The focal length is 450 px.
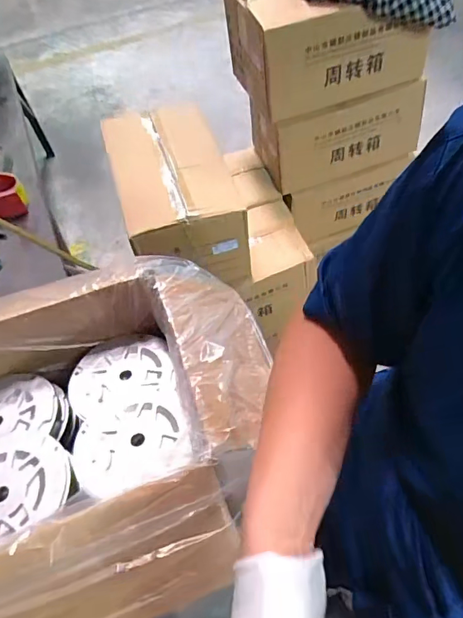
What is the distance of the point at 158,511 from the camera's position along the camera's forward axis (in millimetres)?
415

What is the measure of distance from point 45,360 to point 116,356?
0.095 m

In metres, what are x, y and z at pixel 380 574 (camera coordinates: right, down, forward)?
(0.136, 0.242, 0.392)

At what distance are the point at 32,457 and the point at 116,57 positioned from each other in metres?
2.397

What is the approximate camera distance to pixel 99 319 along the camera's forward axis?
0.594m

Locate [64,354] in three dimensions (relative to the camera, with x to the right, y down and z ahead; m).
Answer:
(-0.220, 0.061, 0.620)

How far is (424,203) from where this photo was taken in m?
0.245

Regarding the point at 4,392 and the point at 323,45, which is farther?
the point at 323,45

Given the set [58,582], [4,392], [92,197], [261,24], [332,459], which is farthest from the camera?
[92,197]

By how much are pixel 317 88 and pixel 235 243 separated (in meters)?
0.410

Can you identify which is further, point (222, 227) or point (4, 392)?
point (222, 227)

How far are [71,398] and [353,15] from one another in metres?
0.910

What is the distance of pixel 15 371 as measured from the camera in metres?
0.614

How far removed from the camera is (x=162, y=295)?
54.1 centimetres

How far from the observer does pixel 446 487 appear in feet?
0.943

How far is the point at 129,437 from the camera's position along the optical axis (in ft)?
1.691

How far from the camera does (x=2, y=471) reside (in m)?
0.513

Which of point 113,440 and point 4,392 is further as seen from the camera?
point 4,392

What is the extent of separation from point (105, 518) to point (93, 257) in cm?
152.2

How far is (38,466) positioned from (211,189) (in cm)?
84.6

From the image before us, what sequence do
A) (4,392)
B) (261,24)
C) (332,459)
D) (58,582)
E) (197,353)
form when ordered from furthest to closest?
(261,24) → (4,392) → (197,353) → (58,582) → (332,459)

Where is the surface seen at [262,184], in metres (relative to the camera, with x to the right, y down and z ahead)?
(0.090, -0.350, 1.260)

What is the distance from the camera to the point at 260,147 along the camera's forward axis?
1242 mm
